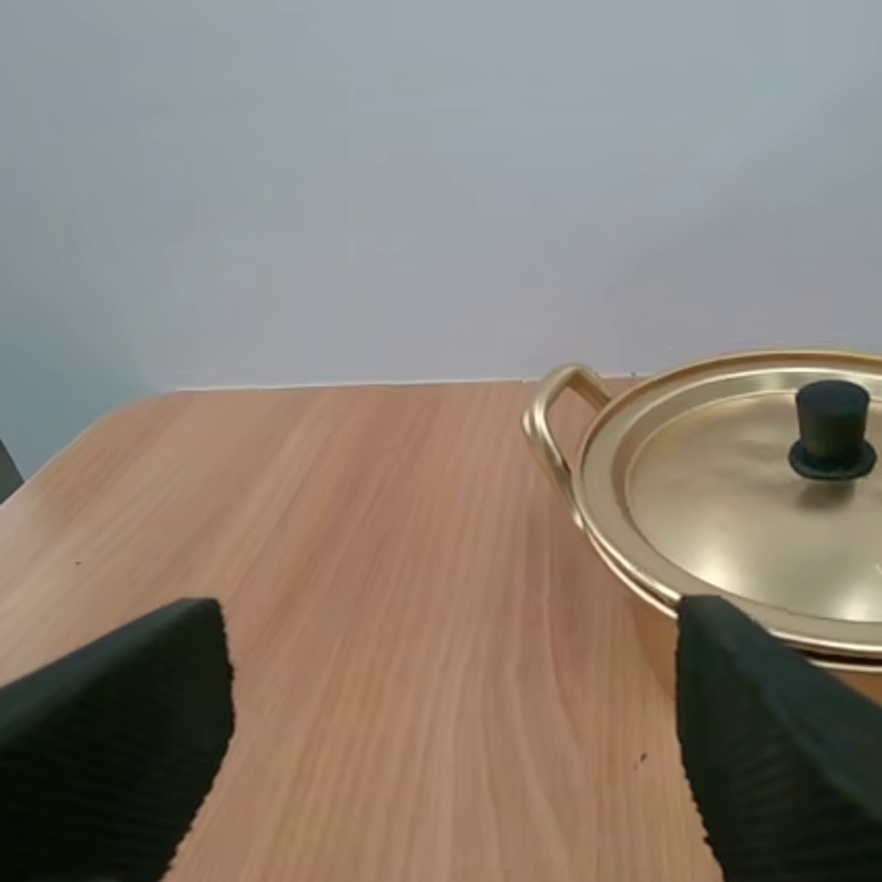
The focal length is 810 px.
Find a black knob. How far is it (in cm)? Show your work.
Pixel: (833, 451)
Opposite edges: (832, 381), (832, 480)
Size in the image = 480 - 381 = 99 px
Real size ~ 3.2 cm
Distance from the camera = focal length * real size / size in the image = 810 * 3.2 / 99 = 26.2 cm
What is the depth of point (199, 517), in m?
0.405
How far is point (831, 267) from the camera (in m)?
0.449
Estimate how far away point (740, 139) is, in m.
0.418
